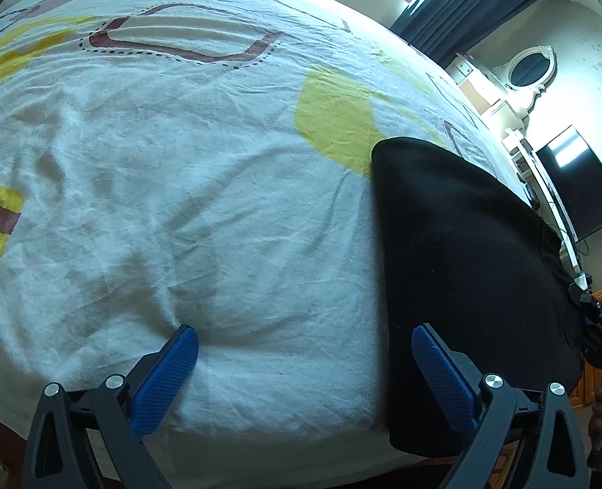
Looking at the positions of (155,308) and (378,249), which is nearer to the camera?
(155,308)

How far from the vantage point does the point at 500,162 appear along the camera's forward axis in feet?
2.079

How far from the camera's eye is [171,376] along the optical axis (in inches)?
3.08

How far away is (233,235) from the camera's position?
0.129m

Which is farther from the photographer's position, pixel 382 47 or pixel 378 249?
pixel 382 47

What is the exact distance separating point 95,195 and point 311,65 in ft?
0.930

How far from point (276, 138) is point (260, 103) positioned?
0.043 metres

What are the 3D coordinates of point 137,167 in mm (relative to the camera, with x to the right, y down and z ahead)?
(-89, -43, 118)

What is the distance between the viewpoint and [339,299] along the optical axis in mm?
142

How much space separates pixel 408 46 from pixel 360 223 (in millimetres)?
1386

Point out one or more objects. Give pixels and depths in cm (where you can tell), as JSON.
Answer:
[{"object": "bed sheet", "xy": [157, 191], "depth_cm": 11.9}, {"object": "oval mirror", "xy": [530, 66]}, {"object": "black pants", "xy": [466, 276], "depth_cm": 13.7}, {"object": "TV", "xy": [578, 186]}]

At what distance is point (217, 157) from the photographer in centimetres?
14.5

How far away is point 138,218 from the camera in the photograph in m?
0.108

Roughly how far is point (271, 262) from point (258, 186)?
0.048 meters

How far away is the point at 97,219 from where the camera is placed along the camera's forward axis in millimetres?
97

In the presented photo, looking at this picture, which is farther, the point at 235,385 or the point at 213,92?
the point at 213,92

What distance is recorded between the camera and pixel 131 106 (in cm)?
13.2

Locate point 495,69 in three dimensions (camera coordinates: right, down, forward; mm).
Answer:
(2212, -2046, 1872)
